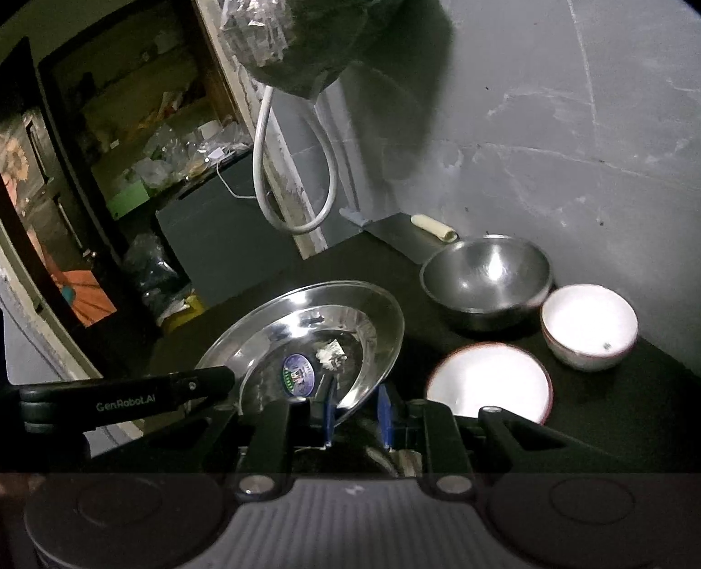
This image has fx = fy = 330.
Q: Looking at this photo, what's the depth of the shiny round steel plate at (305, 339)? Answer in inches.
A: ~8.8 inches
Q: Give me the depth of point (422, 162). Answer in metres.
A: ~0.441 metres
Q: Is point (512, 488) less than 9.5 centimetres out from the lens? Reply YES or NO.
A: YES
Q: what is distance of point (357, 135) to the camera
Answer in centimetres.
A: ~57.6 centimetres
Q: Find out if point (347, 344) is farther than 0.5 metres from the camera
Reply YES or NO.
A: NO
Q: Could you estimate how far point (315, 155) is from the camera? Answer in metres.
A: ~0.716 metres
